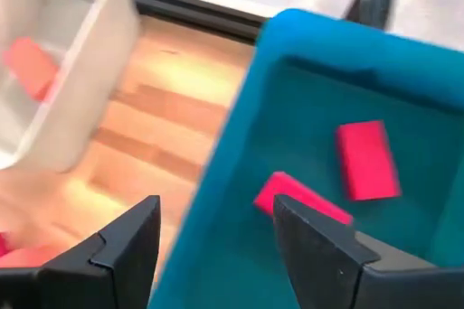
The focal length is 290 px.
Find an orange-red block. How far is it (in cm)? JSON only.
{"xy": [28, 60], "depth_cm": 27.8}
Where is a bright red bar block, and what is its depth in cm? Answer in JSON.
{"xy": [370, 173], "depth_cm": 22.4}
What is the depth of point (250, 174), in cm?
25.6
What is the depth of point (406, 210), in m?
0.232
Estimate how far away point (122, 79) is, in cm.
29.6
